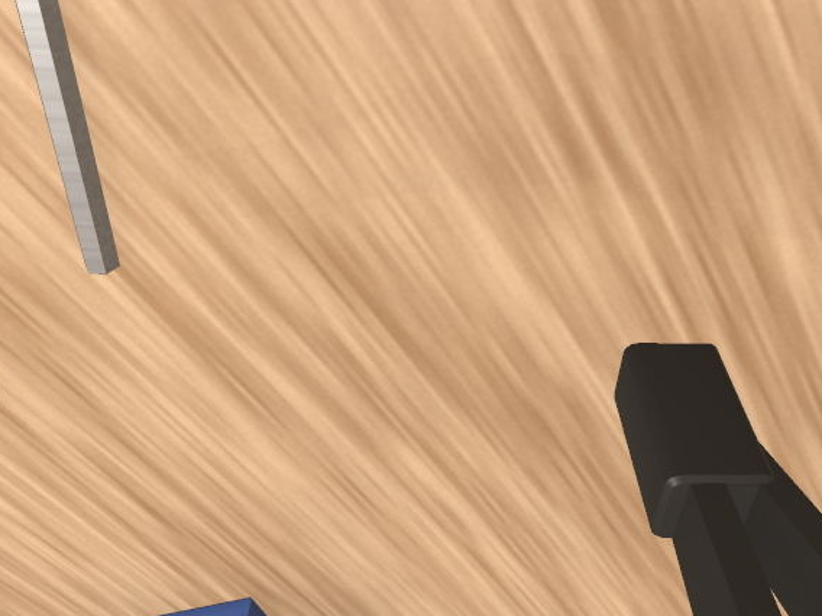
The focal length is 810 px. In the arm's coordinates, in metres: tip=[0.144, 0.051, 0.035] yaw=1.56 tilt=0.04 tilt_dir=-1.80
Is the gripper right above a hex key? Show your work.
Hex key: at (58, 88)
Where the gripper would land: (337, 222)
Offset right in the image ≈ -0.030 m
Offset up in the image ≈ 0.020 m
Image right, in the arm's axes = (cos(yaw), sin(yaw)) = (cos(1.56), sin(1.56)) = (0.011, 1.000)
Image up, in the arm's axes = (-sin(yaw), cos(yaw)) = (-1.000, 0.011)
Move = offset right × image right + offset up × image up = -0.030 × (0.011, 1.000) + 0.020 × (-1.000, 0.011) = (-0.020, -0.030) m
New position = tip + move = (0.144, 0.051) + (-0.020, -0.030) = (0.124, 0.021) m
Distance to move = √((-0.020)² + (-0.030)²) = 0.036 m
Lined up (within 0.02 m)? 0.036 ≥ 0.02, so no
